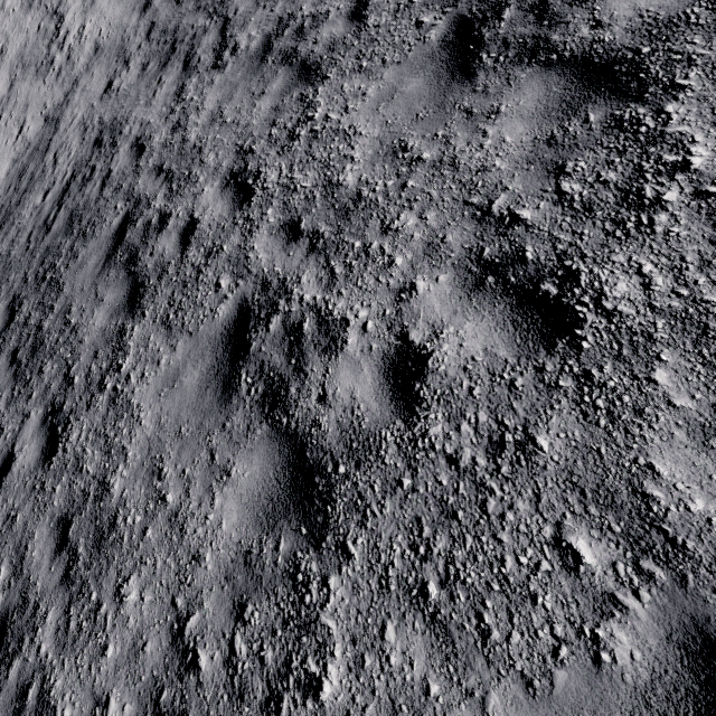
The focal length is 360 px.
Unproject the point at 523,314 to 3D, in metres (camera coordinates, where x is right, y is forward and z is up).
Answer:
(1.16, 2.51, 0.30)

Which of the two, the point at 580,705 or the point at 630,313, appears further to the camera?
the point at 630,313

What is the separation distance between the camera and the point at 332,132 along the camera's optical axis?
442cm

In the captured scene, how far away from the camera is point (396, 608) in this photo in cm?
217

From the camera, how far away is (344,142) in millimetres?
4238

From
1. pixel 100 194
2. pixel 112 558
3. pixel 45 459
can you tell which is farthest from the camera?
pixel 100 194

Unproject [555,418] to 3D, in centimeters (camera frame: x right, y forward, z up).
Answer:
(120, 217, -37)

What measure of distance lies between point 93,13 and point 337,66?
529 inches

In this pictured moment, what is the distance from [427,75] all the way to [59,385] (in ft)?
20.6

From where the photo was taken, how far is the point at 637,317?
2.18 metres

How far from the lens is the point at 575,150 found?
2.82 metres

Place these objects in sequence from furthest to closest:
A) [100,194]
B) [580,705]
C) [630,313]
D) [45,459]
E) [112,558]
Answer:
[100,194]
[45,459]
[112,558]
[630,313]
[580,705]

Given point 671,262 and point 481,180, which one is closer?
point 671,262

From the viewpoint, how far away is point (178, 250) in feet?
16.5

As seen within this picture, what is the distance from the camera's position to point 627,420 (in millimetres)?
2010

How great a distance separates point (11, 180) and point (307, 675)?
15.0m

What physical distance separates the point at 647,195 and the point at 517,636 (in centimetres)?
286

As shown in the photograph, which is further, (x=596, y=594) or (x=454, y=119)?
(x=454, y=119)

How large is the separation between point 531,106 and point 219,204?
12.9 feet

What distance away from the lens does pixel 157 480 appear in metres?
3.51

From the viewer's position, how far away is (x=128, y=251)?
18.9 feet

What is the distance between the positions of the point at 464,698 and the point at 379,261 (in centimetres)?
305

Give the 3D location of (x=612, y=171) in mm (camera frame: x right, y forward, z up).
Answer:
(1856, 2611, 1359)
